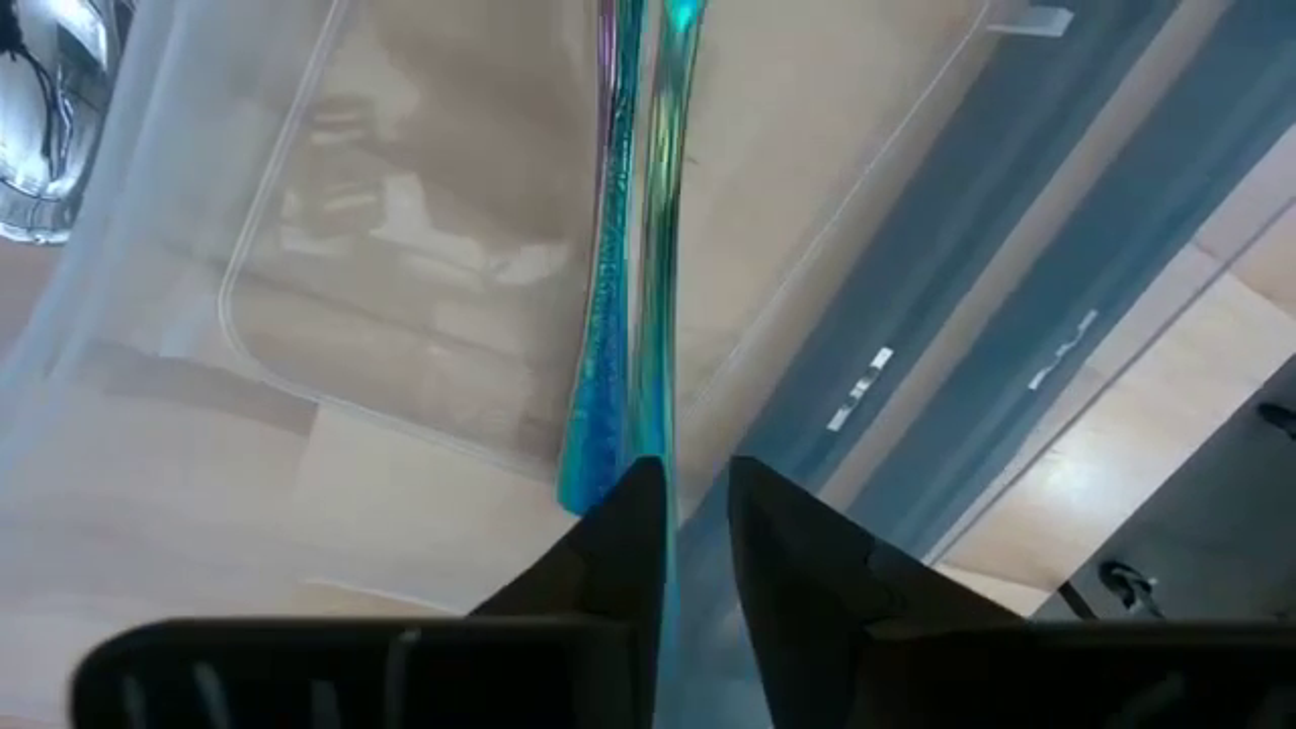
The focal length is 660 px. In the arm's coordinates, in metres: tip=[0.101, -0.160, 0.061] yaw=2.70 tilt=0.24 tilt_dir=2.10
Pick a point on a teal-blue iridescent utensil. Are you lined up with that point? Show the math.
Teal-blue iridescent utensil: at (610, 296)
Going straight down, the gripper lands at: (640, 328)
Offset right in the image ≈ -0.007 m
Offset up in the image ≈ 0.009 m
Image right, in the arm's axes = (cos(yaw), sin(yaw)) = (cos(2.70), sin(2.70)) = (-0.904, 0.427)
Image up, in the arm's axes = (-sin(yaw), cos(yaw)) = (-0.427, -0.904)
Move = offset right * image right + offset up * image up = -0.007 * (-0.904, 0.427) + 0.009 * (-0.427, -0.904) = (0.002, -0.011) m
Goal = tip + move = (0.101, -0.160) + (0.002, -0.011) = (0.103, -0.171) m
Length of the move = sqrt(0.002^2 + (-0.011)^2) = 0.011 m
Lined up (within 0.02 m)? 0.011 < 0.02, so yes
